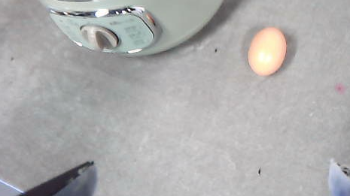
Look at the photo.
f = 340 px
gripper to the egg at pixel <267, 51>: go left or go right? Reply in plain English.
Pretty sure it's right.
